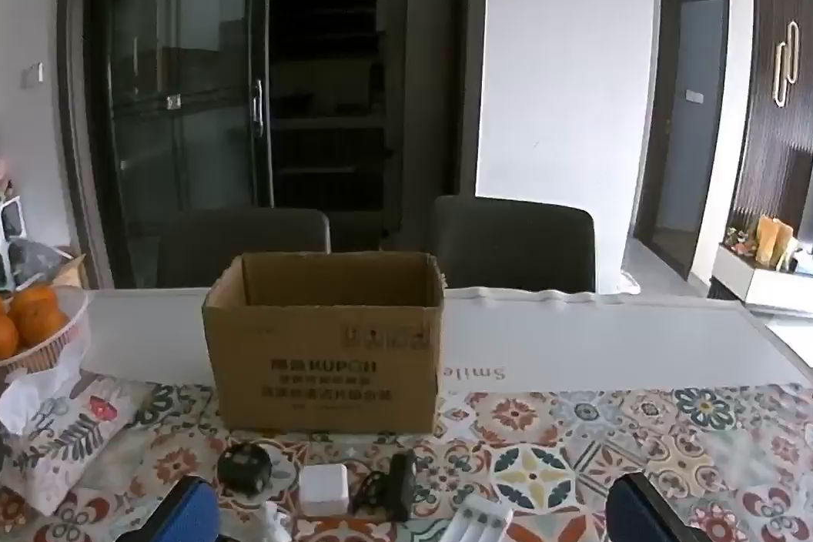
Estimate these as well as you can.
<question>Which side of the floral tissue pouch would you tap to send it toward the middle of the picture, left or right?</question>
<answer>left</answer>
<question>Which side should I shove the floral tissue pouch from, right or left, so it slides out of the frame across the more distant side edge?</question>
<answer>left</answer>
